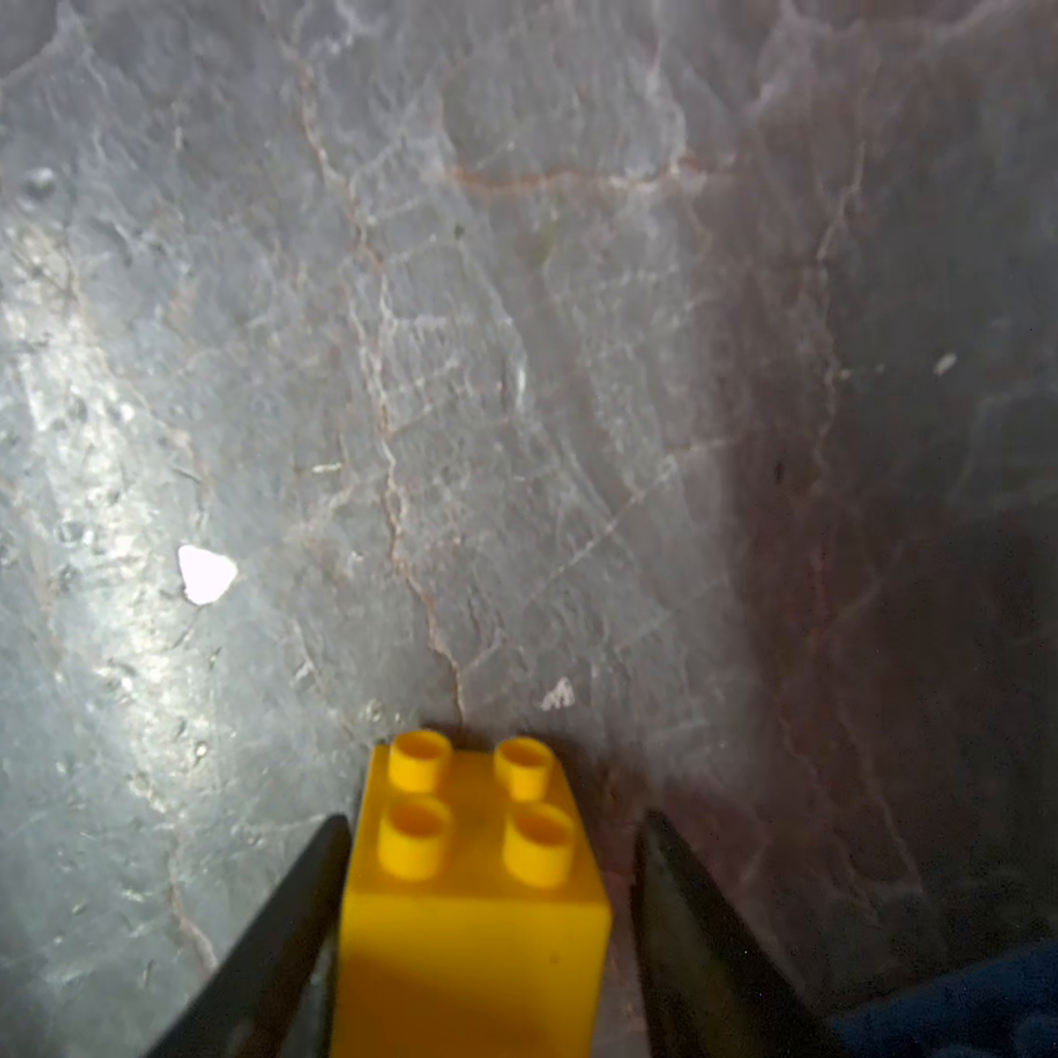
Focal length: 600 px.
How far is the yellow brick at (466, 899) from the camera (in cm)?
7.0
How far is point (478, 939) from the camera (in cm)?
6.8
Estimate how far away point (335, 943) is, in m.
0.086
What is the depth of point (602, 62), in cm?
8.5
